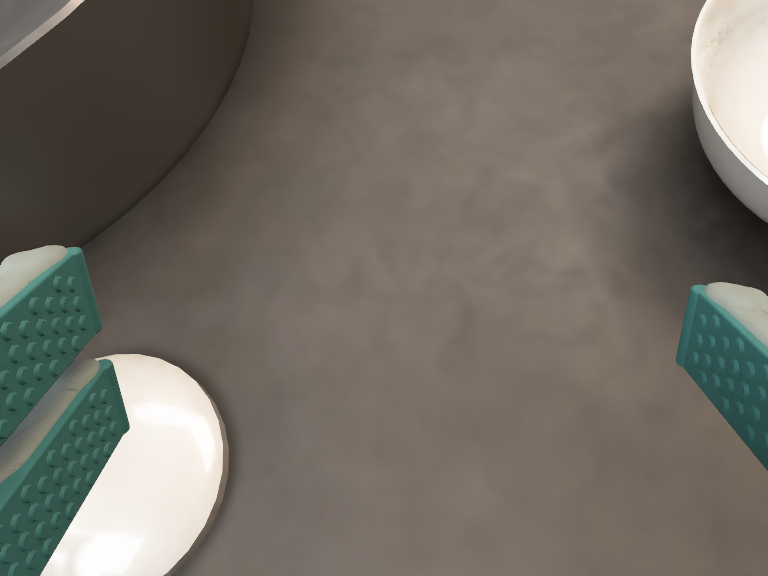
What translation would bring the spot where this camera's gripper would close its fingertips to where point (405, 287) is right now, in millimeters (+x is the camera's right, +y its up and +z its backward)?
(9, 10, -181)

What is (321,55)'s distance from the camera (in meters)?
0.38

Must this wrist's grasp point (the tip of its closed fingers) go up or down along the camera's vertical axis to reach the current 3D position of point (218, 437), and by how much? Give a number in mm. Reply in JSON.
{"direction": "down", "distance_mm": 58}

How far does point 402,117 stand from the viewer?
35.8 centimetres

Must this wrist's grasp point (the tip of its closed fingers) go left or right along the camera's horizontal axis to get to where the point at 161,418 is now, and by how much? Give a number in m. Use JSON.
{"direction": "left", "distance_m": 0.101}

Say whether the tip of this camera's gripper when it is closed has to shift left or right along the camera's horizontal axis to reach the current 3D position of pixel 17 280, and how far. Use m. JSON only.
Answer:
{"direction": "left", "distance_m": 0.065}

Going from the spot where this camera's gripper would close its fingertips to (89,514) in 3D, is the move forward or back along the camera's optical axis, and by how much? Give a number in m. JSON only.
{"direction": "forward", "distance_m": 0.132}

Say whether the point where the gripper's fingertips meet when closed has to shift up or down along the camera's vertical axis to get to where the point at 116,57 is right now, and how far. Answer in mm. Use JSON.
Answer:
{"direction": "up", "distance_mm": 109}

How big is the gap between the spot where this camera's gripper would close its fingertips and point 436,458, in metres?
0.16

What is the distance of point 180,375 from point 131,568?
0.08m

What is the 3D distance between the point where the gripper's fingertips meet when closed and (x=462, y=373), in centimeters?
16.6

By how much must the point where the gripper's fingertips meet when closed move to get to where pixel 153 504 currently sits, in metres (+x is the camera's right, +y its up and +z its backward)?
(-0.099, -0.082, -0.133)

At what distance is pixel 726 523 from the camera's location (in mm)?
255

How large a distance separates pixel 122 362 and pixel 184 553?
9.2 cm

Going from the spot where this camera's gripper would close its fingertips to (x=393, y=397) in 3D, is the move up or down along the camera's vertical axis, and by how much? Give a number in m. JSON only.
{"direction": "down", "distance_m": 0.041}

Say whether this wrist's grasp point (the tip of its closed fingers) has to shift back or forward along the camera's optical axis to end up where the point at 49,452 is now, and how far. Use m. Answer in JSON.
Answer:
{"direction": "back", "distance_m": 0.022}

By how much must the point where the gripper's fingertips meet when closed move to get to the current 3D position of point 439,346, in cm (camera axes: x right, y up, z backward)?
(2.4, -1.8, -16.6)

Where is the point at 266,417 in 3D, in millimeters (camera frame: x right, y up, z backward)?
(-55, -60, -293)

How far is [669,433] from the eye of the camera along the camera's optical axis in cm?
27.2

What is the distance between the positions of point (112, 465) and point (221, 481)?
0.154 feet
